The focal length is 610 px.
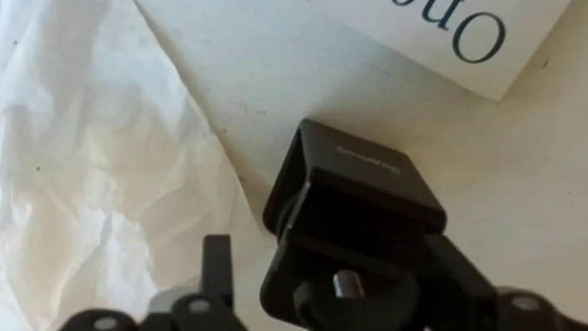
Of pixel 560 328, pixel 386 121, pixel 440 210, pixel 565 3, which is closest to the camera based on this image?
pixel 560 328

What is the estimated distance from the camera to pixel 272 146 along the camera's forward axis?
0.26m

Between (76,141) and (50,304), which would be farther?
(76,141)

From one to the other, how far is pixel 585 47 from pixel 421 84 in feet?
0.20

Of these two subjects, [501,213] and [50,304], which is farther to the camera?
[501,213]

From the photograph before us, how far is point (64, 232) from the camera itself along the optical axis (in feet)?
0.76

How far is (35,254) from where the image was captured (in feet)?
0.74

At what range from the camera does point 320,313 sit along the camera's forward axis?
16.4 cm

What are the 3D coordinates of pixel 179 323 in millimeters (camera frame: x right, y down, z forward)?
(-22, 31, 116)

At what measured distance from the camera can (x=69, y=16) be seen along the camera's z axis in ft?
0.75

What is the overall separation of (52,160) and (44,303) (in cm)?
5.9

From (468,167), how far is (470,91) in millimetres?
33

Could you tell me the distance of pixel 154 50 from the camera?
243mm

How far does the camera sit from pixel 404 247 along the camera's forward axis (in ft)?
0.65

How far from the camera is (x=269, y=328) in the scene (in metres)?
0.29

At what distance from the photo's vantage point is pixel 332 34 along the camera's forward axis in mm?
245

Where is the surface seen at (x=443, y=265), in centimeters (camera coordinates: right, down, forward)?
(3.6, 2.4, 15.1)

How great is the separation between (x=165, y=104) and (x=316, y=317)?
124 millimetres

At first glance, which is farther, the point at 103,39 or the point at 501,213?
the point at 501,213

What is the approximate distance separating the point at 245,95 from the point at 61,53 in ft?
0.25

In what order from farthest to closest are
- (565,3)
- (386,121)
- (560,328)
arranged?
1. (386,121)
2. (565,3)
3. (560,328)

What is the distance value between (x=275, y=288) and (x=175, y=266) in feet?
0.13

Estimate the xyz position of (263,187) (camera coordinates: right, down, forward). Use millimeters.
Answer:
(-14, 10, 266)
